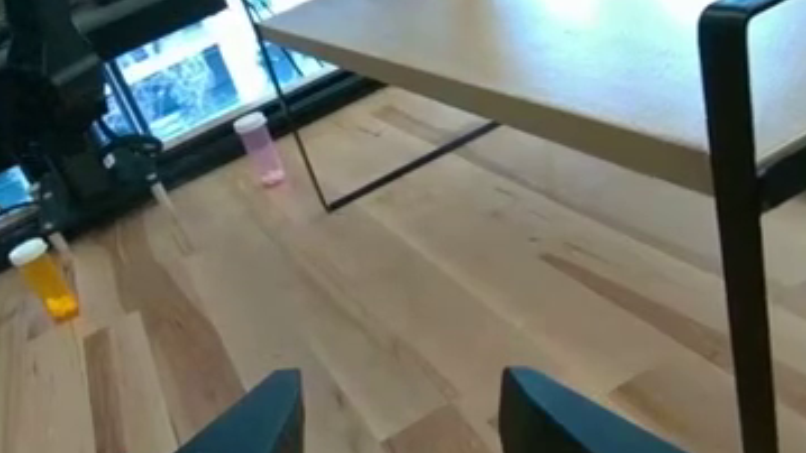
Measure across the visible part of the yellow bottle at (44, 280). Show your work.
Real size ≈ 6.6 cm
Endpoints: (23, 243), (66, 319)
Size in the image = √((66 − 23)² + (319 − 243)²) = 87 px
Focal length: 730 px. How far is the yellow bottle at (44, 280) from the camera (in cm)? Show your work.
Distance = focal length × real size / size in the image = 730 × 6.6 / 87 = 55.4 cm
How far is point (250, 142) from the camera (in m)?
0.663
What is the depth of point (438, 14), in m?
0.335
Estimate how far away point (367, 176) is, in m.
0.584
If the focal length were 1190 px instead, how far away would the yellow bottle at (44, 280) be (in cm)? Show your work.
Distance = focal length × real size / size in the image = 1190 × 6.6 / 87 = 90.3 cm
